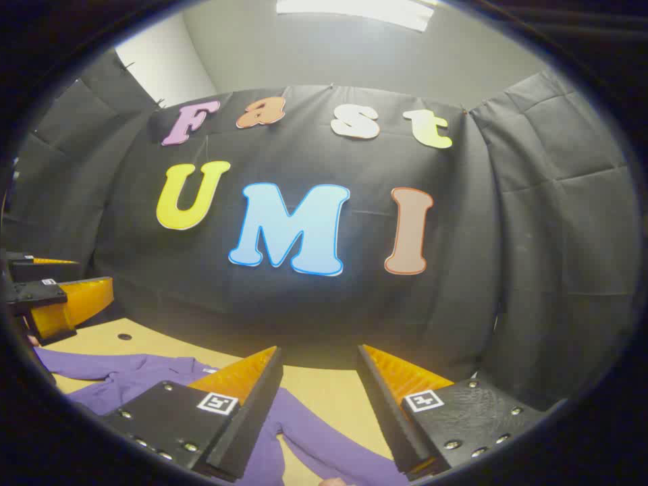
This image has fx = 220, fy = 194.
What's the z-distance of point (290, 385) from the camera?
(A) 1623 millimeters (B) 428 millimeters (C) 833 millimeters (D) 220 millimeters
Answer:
(B)
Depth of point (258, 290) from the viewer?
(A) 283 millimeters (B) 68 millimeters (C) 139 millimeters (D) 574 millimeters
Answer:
(D)
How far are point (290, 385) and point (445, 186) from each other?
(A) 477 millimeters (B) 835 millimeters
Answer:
(B)
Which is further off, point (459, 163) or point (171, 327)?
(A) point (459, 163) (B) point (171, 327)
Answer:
(A)
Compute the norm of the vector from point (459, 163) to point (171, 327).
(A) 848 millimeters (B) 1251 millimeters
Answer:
(B)
